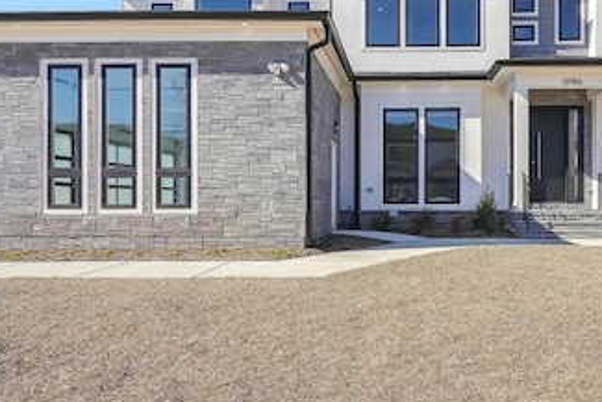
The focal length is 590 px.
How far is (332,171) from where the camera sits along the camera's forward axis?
14.6m

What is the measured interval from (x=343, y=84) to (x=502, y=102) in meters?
4.24

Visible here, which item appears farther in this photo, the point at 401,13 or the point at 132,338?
the point at 401,13

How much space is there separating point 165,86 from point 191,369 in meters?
7.18

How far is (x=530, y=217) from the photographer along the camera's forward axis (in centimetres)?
1354

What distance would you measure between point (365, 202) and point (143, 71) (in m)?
6.73

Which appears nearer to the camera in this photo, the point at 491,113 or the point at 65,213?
the point at 65,213

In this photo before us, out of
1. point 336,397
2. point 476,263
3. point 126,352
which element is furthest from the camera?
point 476,263

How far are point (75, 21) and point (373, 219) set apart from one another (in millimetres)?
8103

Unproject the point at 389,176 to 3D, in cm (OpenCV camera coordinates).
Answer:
(235, -64, 1533)

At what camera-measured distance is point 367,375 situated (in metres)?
4.50

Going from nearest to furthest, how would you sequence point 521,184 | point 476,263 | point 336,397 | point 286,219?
point 336,397 < point 476,263 < point 286,219 < point 521,184

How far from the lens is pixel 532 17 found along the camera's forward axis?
1538 centimetres

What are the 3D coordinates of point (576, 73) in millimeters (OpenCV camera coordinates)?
(6597, -3039, 13198)

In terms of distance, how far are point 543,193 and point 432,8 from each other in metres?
5.88

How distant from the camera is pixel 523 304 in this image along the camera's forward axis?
20.6 ft

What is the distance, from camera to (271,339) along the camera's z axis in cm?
544

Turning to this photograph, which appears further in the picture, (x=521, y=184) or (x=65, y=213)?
(x=521, y=184)

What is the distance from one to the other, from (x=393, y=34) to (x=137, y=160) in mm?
7899

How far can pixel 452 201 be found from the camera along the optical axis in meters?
15.1

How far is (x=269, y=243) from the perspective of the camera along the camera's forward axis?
1069cm

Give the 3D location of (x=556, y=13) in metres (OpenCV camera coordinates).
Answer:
(7.09, -5.18, 15.25)

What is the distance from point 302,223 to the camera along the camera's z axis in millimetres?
10570
